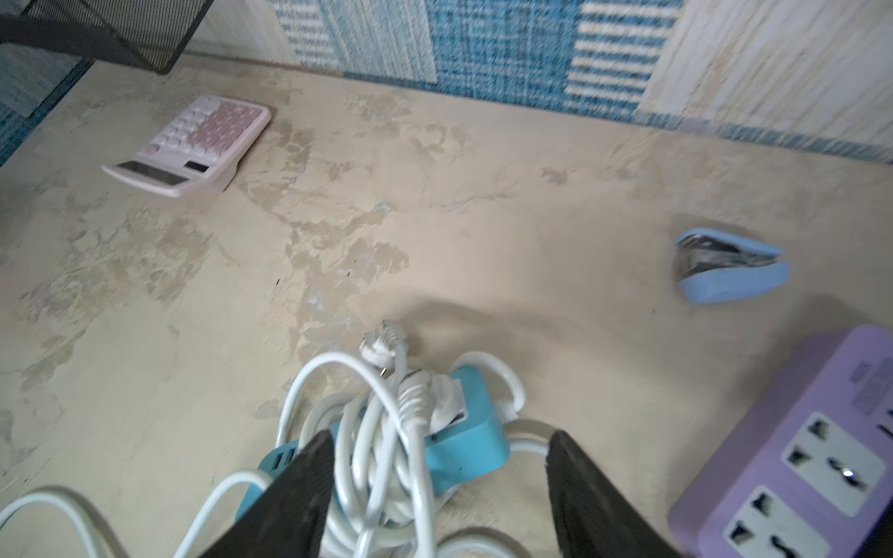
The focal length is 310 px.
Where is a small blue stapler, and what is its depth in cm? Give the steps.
Location: (730, 268)
Edges: (730, 234), (736, 300)
Span in pixels = sqrt((736 - 730)**2 + (300 - 234)**2) = 66 px
True span ~ 4.3 cm
Distance = focal length * true span / span in pixels = 310 * 4.3 / 66 = 20.2 cm
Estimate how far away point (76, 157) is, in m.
0.425
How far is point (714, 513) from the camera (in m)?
0.165
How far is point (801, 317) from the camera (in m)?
0.215
